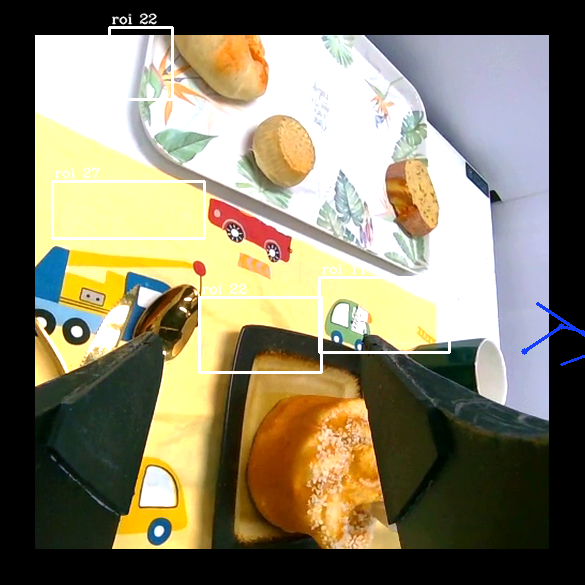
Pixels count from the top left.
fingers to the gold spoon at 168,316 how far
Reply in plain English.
My estimate: 168 mm.
